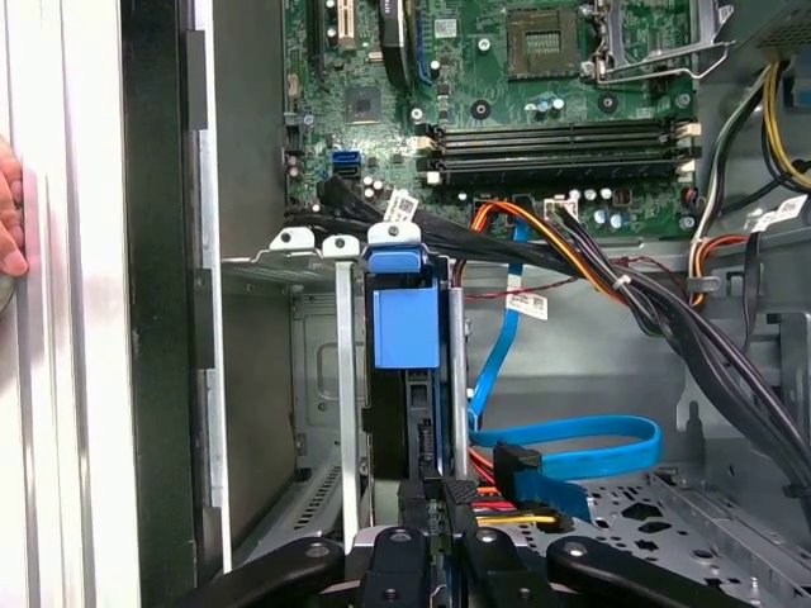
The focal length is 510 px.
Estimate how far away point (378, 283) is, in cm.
16.8
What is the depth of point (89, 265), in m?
0.342
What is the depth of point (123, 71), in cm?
15.5
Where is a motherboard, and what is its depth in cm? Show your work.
Pixel: (544, 76)
Opposite edges: (285, 119), (693, 119)
Size in the image = 693 - 285 = 408 px
Physical size ≈ 24.0 cm
Distance from the camera = focal length · physical size / size in the image = 510 · 24.0 / 408 = 30.0 cm
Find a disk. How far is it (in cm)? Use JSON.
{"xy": [426, 436], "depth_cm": 17.1}
